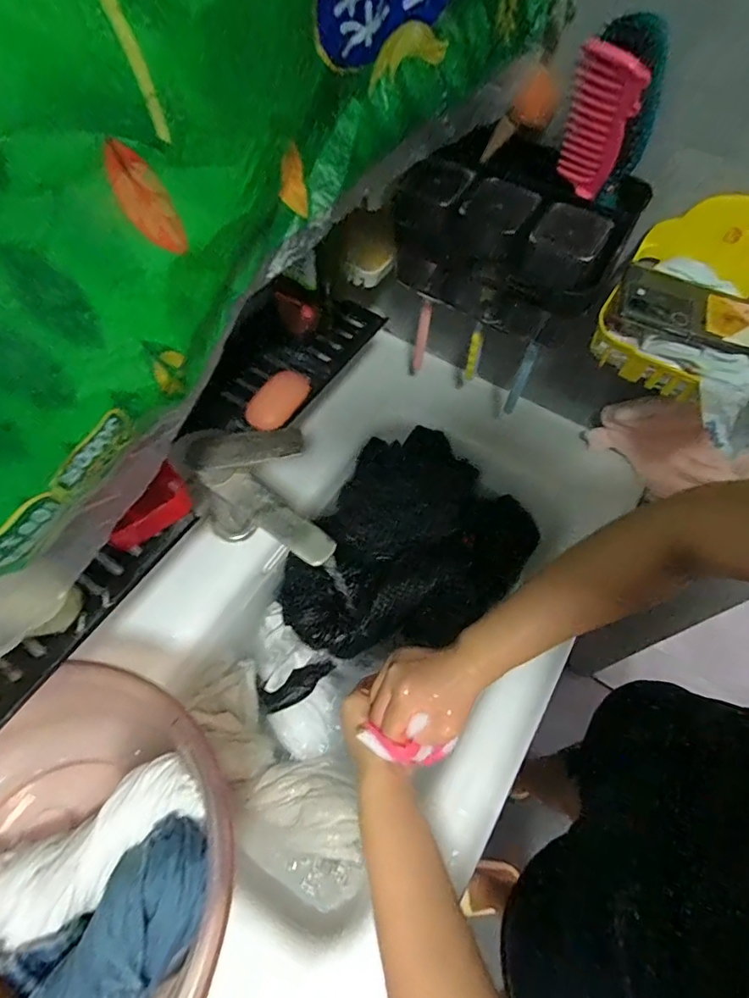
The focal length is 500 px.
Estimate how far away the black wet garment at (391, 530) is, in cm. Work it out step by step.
Endpoints: (444, 434), (303, 643)
Actual span ≈ 35.0 cm
Span in the image = √((444 - 303)² + (643 - 434)²) = 252 px
Distance from the camera = focal length · actual span / span in the image = 500 · 35.0 / 252 = 69.4 cm
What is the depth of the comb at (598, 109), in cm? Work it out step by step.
Endpoints: (630, 53), (574, 193)
Actual span ≈ 12.6 cm
Span in the image = √((630 - 574)² + (193 - 53)²) = 151 px
Distance from the camera = focal length · actual span / span in the image = 500 · 12.6 / 151 = 41.7 cm
